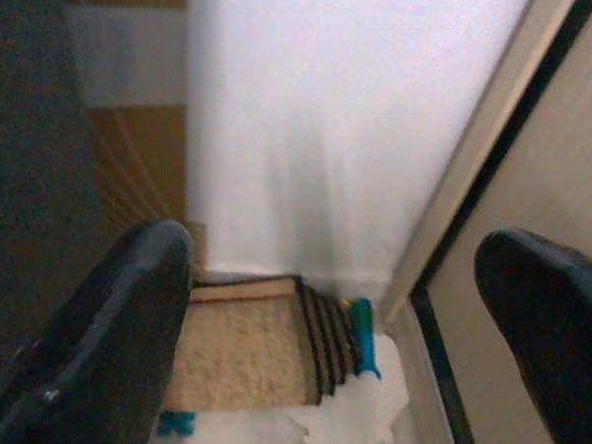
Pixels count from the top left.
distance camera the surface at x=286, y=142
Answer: about 66.8 centimetres
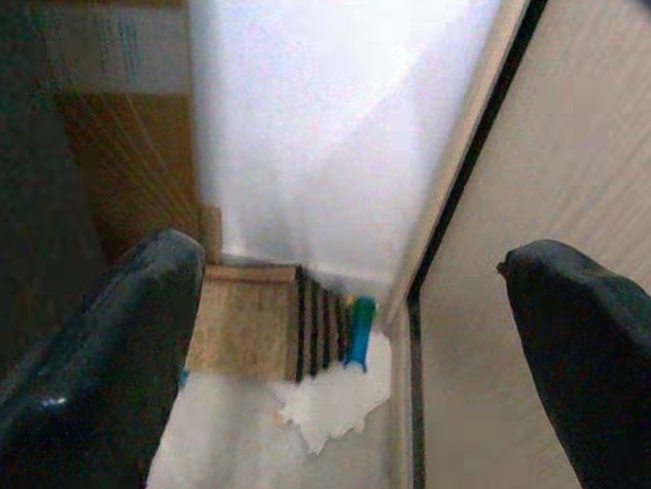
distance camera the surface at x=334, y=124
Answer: about 72.1 centimetres
